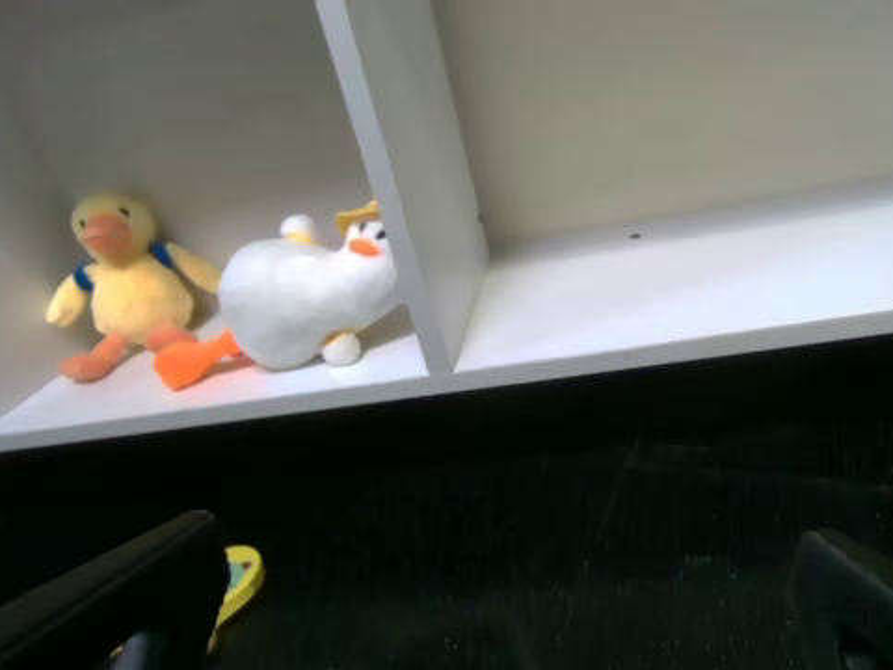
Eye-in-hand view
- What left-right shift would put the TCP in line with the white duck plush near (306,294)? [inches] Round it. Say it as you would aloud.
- five inches to the left
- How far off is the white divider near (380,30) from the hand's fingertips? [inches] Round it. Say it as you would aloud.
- ten inches
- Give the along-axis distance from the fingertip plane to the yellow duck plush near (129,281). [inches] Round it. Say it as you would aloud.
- twelve inches
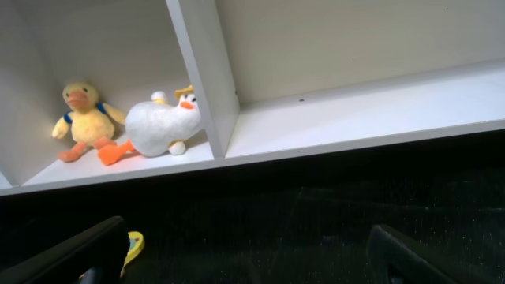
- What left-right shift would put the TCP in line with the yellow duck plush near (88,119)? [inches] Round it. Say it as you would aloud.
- eleven inches to the left
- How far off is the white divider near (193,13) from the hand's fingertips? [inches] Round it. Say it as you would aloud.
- ten inches
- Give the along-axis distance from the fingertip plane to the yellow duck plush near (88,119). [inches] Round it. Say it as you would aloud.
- twelve inches
